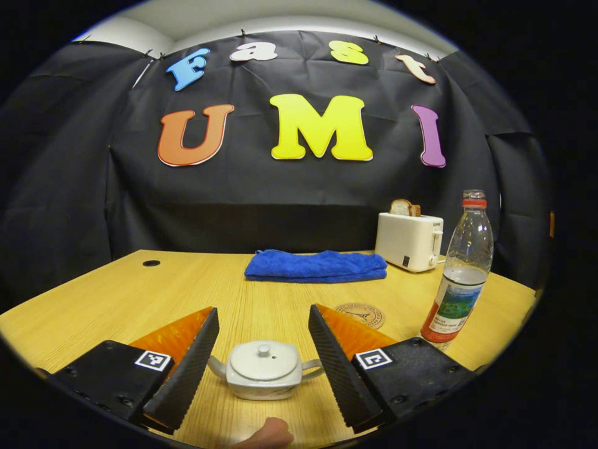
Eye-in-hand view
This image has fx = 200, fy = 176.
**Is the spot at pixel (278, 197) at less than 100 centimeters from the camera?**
Yes.

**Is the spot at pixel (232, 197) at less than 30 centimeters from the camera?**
No.

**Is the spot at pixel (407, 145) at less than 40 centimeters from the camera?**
No.

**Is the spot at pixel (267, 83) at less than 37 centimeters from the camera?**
No.

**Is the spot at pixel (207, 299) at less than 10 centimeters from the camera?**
No.

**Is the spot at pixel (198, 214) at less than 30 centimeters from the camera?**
No.

